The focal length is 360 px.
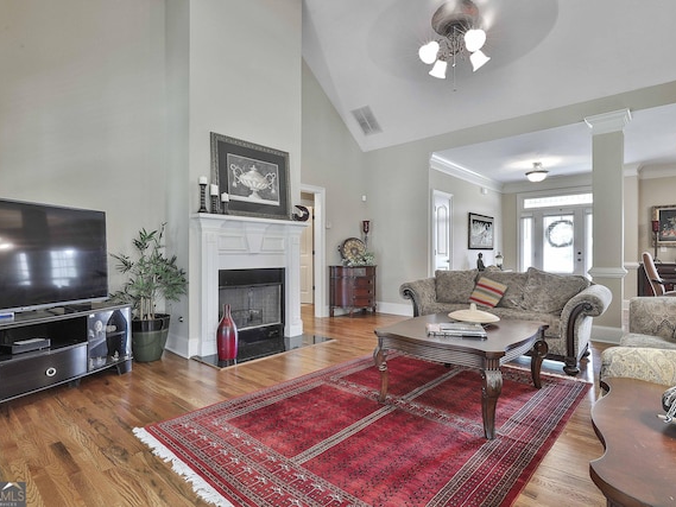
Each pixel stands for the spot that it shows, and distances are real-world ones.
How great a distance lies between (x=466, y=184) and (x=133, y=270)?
6041 mm

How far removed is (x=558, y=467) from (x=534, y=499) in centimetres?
35

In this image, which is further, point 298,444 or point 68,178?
point 68,178

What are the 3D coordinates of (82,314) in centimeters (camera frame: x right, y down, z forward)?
(-198, 47, 276)

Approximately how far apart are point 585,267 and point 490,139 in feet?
13.9

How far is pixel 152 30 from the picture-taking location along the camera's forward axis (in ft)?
13.0

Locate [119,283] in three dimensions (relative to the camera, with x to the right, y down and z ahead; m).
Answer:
(-2.29, 0.31, 3.73)

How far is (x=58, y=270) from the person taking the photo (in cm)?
278

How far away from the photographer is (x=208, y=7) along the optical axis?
371cm

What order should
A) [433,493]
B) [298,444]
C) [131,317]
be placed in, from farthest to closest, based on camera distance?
1. [131,317]
2. [298,444]
3. [433,493]

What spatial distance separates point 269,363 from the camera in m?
3.41

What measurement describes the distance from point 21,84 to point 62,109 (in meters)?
0.32

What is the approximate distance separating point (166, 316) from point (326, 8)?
415 cm

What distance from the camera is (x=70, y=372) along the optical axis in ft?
8.73

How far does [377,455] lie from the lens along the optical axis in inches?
73.5

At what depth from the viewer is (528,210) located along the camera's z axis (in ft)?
27.2

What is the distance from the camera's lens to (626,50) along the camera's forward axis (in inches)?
149

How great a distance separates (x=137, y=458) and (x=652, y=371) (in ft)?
7.97

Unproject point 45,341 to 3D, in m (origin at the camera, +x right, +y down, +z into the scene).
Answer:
(-2.11, 0.63, 2.56)

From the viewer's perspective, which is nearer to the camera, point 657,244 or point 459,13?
point 459,13

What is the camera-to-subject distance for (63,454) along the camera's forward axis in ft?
6.05

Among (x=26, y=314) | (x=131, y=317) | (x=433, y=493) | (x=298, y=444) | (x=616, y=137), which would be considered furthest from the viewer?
(x=616, y=137)

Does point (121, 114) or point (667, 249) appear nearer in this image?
point (121, 114)
